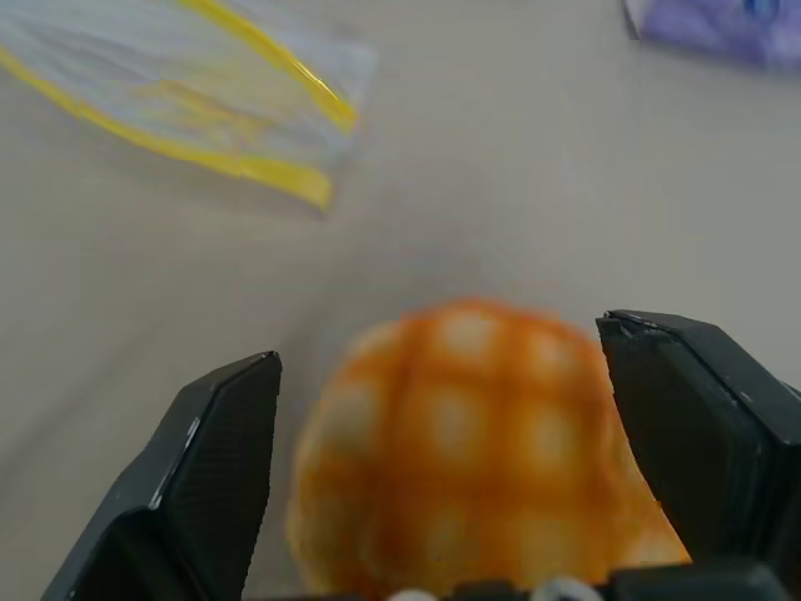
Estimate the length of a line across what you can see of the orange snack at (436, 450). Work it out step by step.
Real size ≈ 6.5 cm
Opposite edges: (293, 463), (624, 434)
Size in the image = √((624 - 293)² + (463 - 434)²) = 332 px
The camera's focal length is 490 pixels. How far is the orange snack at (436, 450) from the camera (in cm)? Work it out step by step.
Distance = focal length · real size / size in the image = 490 · 6.5 / 332 = 9.6 cm
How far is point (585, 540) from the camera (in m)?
0.08
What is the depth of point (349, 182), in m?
0.18
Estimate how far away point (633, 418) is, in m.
0.09
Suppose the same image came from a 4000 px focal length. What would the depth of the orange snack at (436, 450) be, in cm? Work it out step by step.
Distance = focal length · real size / size in the image = 4000 · 6.5 / 332 = 78.3 cm
